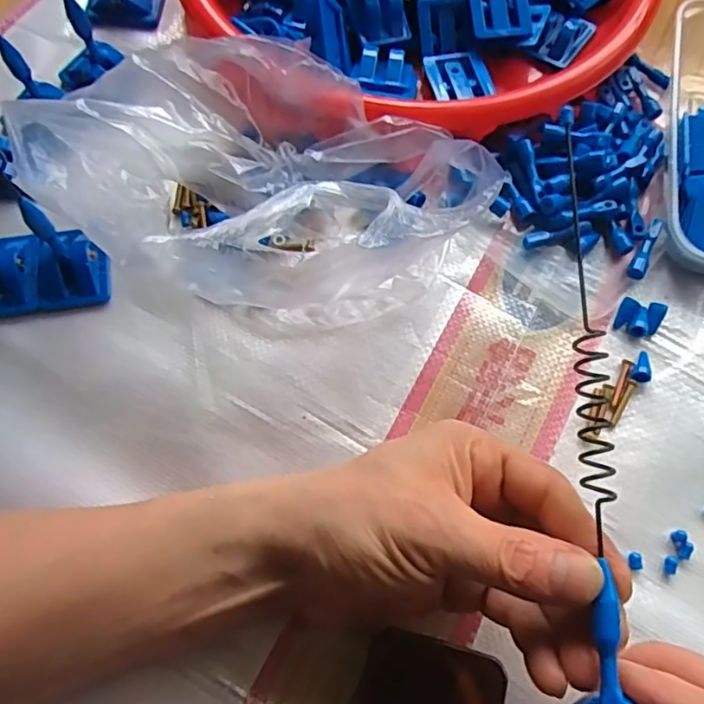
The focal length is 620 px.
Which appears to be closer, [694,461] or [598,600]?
[598,600]

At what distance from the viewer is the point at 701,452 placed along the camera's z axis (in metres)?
0.29

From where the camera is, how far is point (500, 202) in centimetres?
33.3

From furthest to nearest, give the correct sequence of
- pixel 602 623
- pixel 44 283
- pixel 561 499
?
pixel 44 283 > pixel 561 499 > pixel 602 623

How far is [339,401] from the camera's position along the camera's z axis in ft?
1.00

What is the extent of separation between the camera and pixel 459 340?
318 mm

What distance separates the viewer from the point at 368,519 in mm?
215

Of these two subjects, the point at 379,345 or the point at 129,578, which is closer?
the point at 129,578

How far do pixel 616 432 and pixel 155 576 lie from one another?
0.708ft

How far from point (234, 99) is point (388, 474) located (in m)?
0.21

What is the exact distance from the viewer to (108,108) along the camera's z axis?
29.1 centimetres

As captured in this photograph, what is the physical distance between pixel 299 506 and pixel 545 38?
0.32 metres

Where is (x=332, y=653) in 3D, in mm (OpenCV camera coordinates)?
(-8, 128, 269)

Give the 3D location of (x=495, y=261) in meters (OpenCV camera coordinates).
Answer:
(0.079, -0.049, 0.335)

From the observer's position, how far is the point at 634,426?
30.0cm

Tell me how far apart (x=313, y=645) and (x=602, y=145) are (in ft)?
0.96

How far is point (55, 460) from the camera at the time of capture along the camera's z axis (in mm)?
303

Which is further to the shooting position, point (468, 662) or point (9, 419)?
point (9, 419)

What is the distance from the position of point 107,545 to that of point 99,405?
0.294 ft

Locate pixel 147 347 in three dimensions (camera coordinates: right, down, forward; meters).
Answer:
(-0.101, -0.002, 0.317)

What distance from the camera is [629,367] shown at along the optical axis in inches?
12.12

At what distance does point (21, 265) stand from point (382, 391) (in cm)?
19.4

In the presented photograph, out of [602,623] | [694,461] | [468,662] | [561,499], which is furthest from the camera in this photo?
[694,461]
